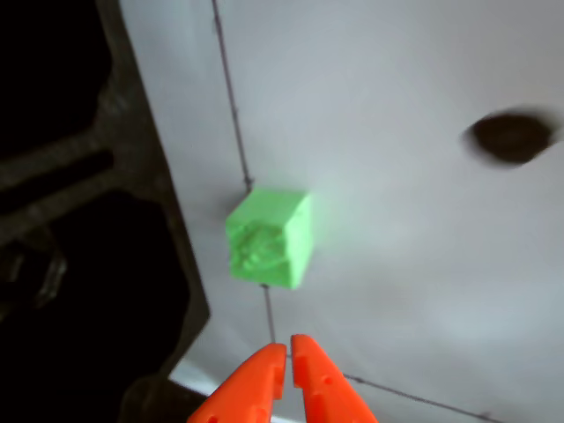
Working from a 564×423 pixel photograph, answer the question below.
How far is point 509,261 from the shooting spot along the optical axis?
11.6cm

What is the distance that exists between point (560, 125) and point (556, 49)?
0.070 feet

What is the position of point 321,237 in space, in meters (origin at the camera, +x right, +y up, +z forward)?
(0.019, -0.010, 0.146)

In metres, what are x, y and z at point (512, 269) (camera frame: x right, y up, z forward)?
(0.089, -0.021, 0.117)

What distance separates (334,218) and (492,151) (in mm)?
63

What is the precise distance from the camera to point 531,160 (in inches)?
3.77

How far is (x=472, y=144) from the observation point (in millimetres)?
100

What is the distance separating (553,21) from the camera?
0.252 ft

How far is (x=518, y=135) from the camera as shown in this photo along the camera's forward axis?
0.094 metres

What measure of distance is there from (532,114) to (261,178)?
0.100m

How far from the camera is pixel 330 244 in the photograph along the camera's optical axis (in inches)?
5.77

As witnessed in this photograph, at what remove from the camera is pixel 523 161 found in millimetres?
97

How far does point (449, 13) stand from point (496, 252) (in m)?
0.085

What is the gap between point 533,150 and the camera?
94mm
